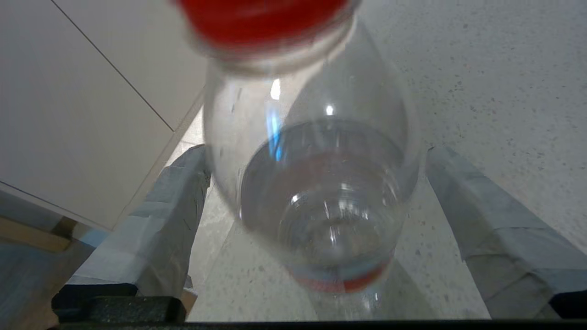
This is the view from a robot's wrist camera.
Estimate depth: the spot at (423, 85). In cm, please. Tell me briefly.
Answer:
The depth of the spot at (423, 85) is 29.0 cm.
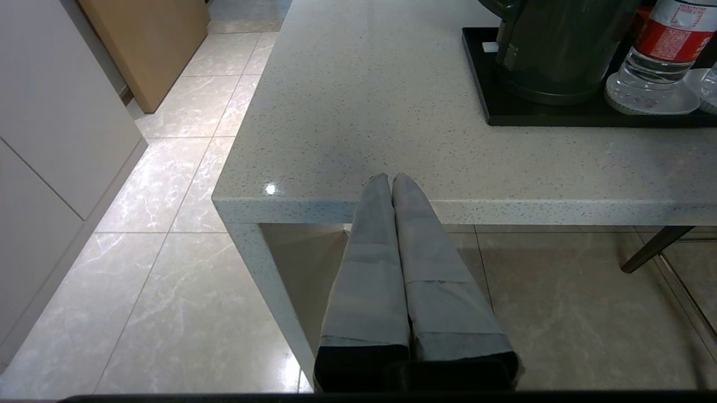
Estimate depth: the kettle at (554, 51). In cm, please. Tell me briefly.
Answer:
The depth of the kettle at (554, 51) is 43.0 cm.
